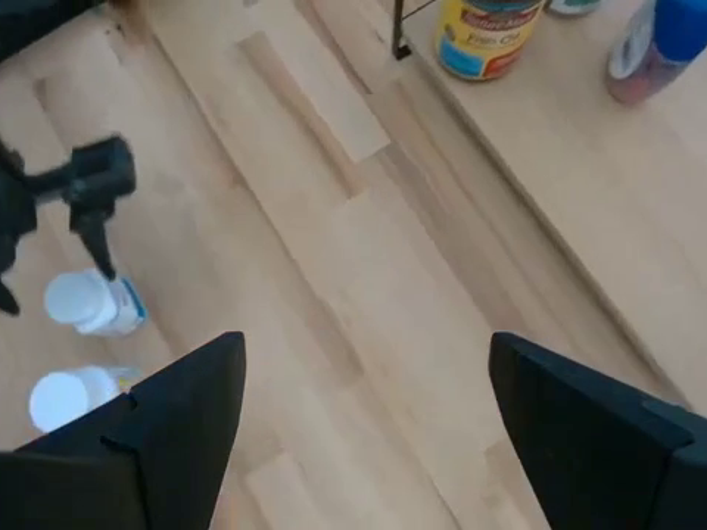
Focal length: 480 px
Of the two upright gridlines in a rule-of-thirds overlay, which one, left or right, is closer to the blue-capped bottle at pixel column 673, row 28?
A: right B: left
A
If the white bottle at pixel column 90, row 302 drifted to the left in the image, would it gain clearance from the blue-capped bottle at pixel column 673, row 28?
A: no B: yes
B
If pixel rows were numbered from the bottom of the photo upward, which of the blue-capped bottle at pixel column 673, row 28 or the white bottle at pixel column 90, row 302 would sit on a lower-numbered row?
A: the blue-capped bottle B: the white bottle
B
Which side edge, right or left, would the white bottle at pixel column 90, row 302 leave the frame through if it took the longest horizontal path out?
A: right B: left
A
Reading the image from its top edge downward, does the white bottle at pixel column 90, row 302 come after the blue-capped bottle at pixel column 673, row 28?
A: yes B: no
A
